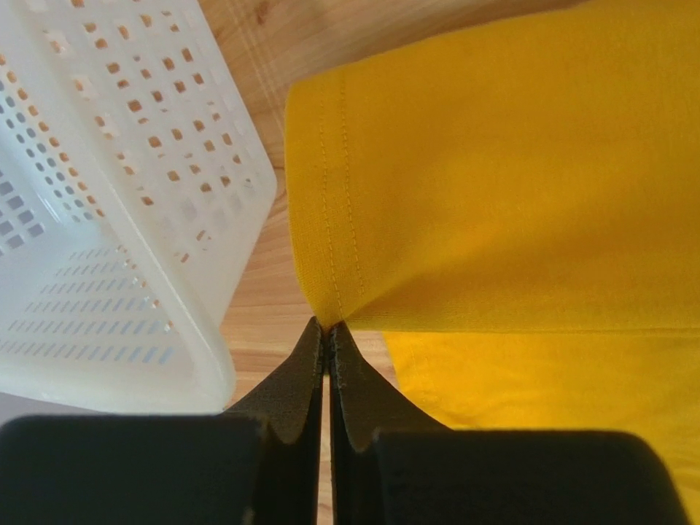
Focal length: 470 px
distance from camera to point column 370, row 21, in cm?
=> approximately 16.8 cm
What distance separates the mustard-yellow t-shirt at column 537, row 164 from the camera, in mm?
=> approximately 153 mm
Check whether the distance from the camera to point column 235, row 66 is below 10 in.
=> yes
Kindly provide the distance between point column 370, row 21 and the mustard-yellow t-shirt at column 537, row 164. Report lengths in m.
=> approximately 0.077 m
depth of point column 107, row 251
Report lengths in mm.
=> approximately 282 mm
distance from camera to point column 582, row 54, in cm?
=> approximately 14.1 cm
